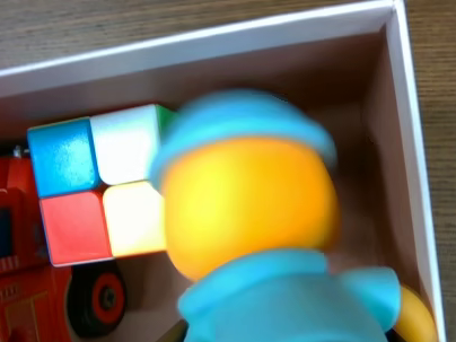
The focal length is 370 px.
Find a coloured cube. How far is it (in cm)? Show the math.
Position in the image: (125, 129)
Edge pixels: (129, 108), (142, 179)
Size in pixels = sqrt((142 - 129)^2 + (179 - 108)^2) = 72 px
Physical size: about 2.4 cm
Distance from the camera = focal length * physical size / size in pixels = 370 * 2.4 / 72 = 12.3 cm
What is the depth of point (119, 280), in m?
0.171
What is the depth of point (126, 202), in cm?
12.3
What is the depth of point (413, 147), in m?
0.082
